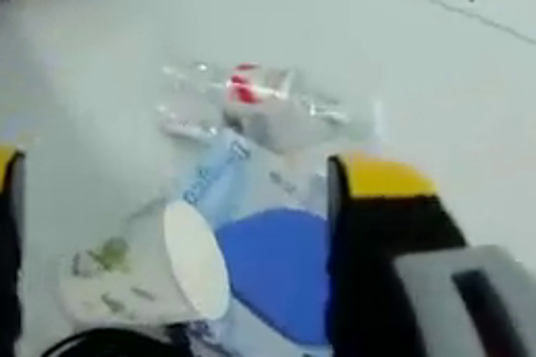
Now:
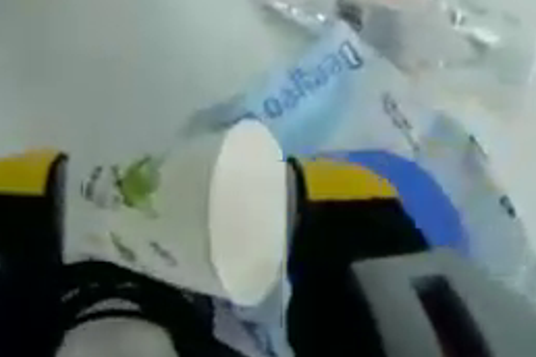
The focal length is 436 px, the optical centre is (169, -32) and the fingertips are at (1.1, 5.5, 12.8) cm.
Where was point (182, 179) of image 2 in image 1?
[142, 243]
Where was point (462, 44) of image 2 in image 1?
[320, 124]
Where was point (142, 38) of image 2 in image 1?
[73, 169]
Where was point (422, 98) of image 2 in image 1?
[298, 168]
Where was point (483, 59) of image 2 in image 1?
[337, 131]
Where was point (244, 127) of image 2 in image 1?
[176, 205]
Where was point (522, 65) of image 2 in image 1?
[367, 129]
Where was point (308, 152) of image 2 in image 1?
[225, 221]
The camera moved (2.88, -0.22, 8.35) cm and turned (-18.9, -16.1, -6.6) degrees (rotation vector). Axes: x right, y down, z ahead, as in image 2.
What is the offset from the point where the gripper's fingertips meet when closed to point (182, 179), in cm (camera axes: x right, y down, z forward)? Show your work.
Match in image 1: (142, 243)
Lens distortion: too large to triangulate
Depth ≈ 14.0 cm
Right of the camera ≈ 0.4 cm
Down from the camera ≈ 7.4 cm
Offset = (right, down, depth) − fingertips = (0.4, 7.4, 14.0) − (1.1, 5.5, 12.8) = (-0.7, 1.9, 1.2) cm
Is that point where the fingertips would close? no
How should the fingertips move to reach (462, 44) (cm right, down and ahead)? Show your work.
Match in image 1: (320, 124)
Lens distortion: too large to triangulate
Depth ≈ 17.6 cm
Right of the camera ≈ 14.3 cm
Down from the camera ≈ 3.7 cm
Offset = (right, down, depth) − fingertips = (14.3, 3.7, 17.6) − (1.1, 5.5, 12.8) = (13.2, -1.8, 4.8) cm
Is that point where the fingertips would close? no
